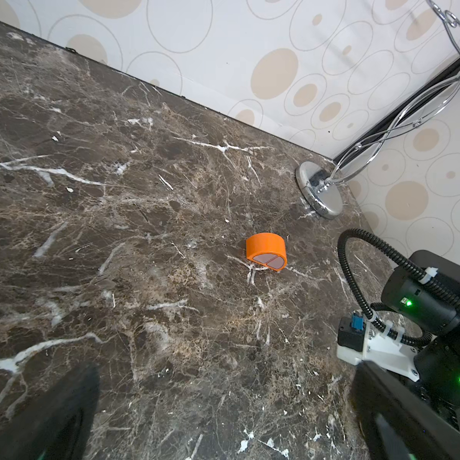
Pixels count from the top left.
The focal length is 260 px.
[INFO] the orange dome est. width (millimetres): 58
